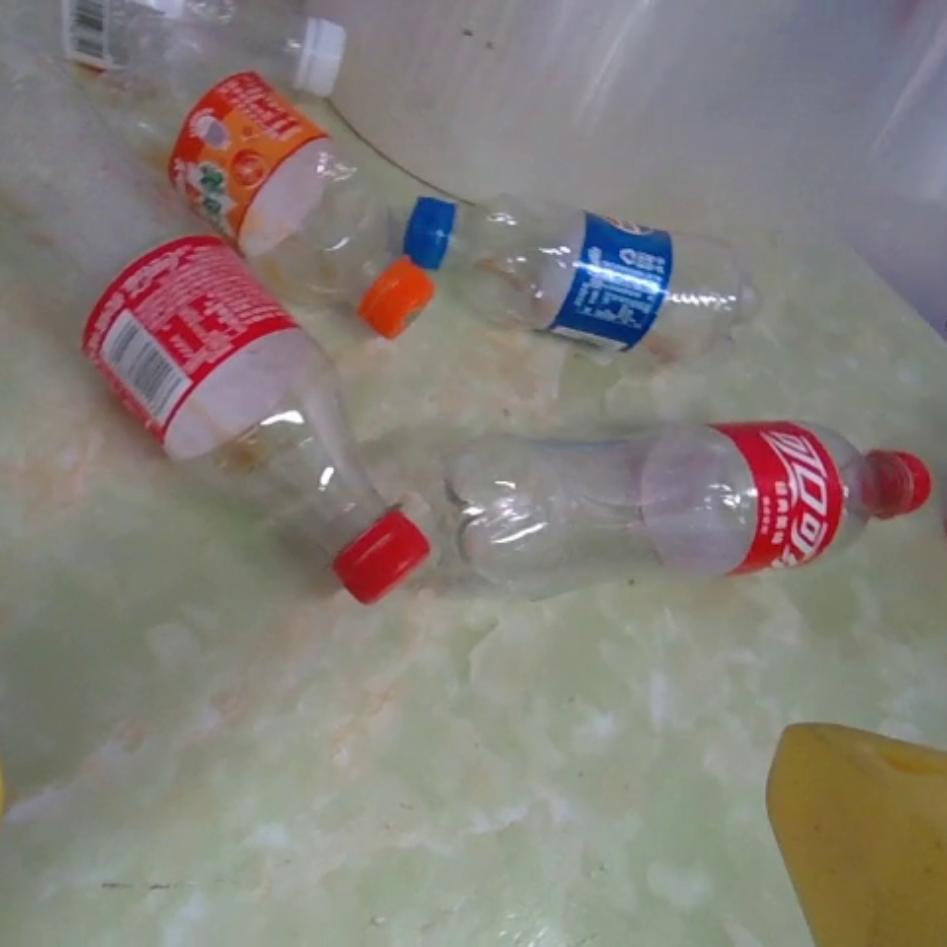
Input: Gripper yanks the long bottle at (235,389) sideways, camera view: which way does it go, left or right?
Output: Right.
Input: If a visual-servo error is the blue-labelled bottle at (659,296)'s pixel position minus the long bottle at (235,389)'s, does the x part of that error point left or right?
Output: Right.
Input: If the gripper needs to reach the blue-labelled bottle at (659,296), does it go right or left from the camera's viewpoint?
Output: Right.
